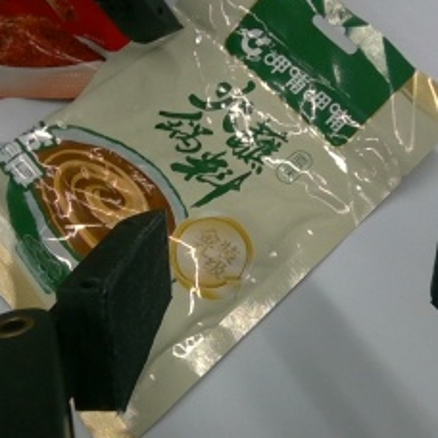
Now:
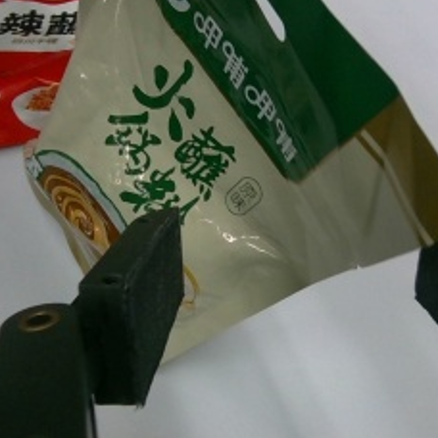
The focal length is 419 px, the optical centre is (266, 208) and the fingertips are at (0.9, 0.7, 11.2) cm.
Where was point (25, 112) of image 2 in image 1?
out of view
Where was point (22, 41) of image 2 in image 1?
out of view
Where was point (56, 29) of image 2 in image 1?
out of view
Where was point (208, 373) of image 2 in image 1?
[237, 376]
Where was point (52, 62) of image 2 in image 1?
out of view
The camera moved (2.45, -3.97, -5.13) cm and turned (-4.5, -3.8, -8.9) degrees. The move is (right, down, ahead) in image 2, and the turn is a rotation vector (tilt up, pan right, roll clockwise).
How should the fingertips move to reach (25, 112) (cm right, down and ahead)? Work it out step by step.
Same point in image 1: out of view, so can't triangulate
Estimated depth ≈ 22.5 cm
Right of the camera = (x − centre x) × depth ÷ focal length = (25 − 266) × 22.5 ÷ 419 = -12.9 cm
Down from the camera = (y − centre y) × depth ÷ focal length = (112 − 208) × 22.5 ÷ 419 = -5.2 cm
From the fingertips = (right, down, depth) − fingertips = (-12.9, -5.2, 22.5) − (0.9, 0.7, 11.2) = (-13.8, -5.9, 11.3) cm
Would closing now pinch that exact spot? no
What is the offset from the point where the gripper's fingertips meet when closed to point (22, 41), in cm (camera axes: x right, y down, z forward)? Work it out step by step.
Same point in image 1: out of view, so can't triangulate
Estimated depth ≈ 25.0 cm
Right of the camera ≈ -14.7 cm
Down from the camera ≈ -10.1 cm
From the fingertips = (right, down, depth) − fingertips = (-14.7, -10.1, 25.0) − (0.9, 0.7, 11.2) = (-15.6, -10.8, 13.8) cm
Would closing now pinch that exact spot? no
